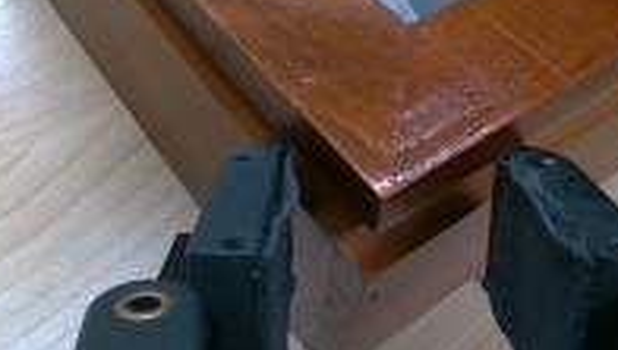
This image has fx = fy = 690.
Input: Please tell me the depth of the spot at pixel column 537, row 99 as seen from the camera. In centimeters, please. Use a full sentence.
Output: The depth of the spot at pixel column 537, row 99 is 8.6 cm.
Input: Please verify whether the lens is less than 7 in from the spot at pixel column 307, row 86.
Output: yes
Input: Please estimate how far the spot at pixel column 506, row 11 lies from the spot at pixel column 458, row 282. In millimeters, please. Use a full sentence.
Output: In the real scene, the spot at pixel column 506, row 11 and the spot at pixel column 458, row 282 are separated by 71 mm, point to point.
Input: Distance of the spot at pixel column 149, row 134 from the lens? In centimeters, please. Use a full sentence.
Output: The distance between the lens and the spot at pixel column 149, row 134 is 16.9 cm.
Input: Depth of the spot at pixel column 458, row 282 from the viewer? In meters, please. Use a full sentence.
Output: From where the picture was taken, the spot at pixel column 458, row 282 is about 0.148 m away.
